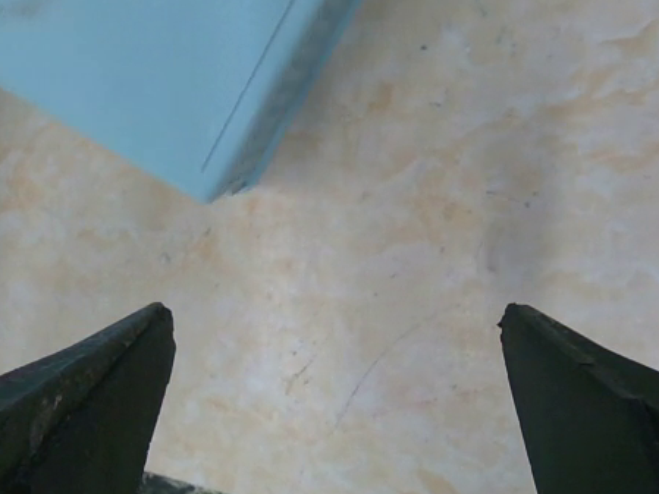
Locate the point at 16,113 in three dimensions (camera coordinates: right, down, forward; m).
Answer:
(-0.257, -0.110, 0.480)

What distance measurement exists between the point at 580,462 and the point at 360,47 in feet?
0.97

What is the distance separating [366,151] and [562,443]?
262 mm

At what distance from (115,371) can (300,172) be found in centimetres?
27.1

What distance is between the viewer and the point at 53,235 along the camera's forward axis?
1.545 feet

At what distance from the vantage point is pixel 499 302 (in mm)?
324

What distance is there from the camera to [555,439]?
0.11 m

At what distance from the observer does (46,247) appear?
476mm

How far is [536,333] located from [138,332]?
86 mm

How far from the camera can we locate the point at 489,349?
328mm

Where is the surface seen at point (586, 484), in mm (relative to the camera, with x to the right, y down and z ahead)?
(45, 42, 99)

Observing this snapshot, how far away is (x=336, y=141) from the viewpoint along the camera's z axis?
1.179 ft

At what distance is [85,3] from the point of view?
284 millimetres

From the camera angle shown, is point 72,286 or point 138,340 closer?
point 138,340

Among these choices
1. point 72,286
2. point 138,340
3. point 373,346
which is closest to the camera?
point 138,340

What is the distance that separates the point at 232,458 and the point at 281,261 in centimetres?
14.7

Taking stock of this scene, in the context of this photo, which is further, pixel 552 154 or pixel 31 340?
pixel 31 340

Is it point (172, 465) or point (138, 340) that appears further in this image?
point (172, 465)

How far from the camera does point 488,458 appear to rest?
1.093ft

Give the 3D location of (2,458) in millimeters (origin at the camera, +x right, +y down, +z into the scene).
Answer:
(-42, 27, 76)

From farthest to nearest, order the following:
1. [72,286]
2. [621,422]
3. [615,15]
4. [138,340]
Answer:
[72,286] > [615,15] > [138,340] > [621,422]

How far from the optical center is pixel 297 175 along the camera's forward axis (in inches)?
14.69

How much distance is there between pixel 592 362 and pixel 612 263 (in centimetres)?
22.2
